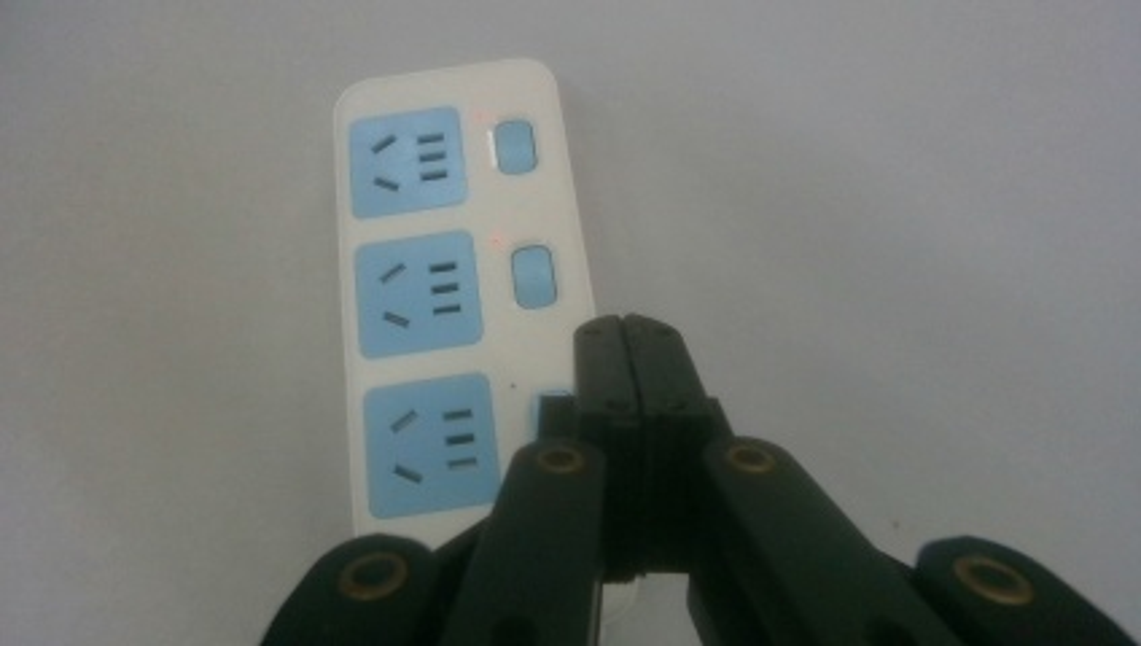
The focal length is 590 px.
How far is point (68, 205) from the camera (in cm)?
20.5
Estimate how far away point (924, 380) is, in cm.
18.5
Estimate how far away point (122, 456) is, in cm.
18.2
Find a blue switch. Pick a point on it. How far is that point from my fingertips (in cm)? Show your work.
Where the fingertips would meet: at (615, 357), depth ≈ 11.2 cm
Blue switch: at (534, 267), depth ≈ 16.5 cm
Ahead = object depth - fingertip depth = 16.5 - 11.2 = 5.3 cm
Right of the fingertips ≈ -1.9 cm
Down from the fingertips ≈ -2.2 cm
Total distance = √(ahead² + right² + down²) = √(5.3² + (-1.9)² + (-2.2)²) = 6.0 cm
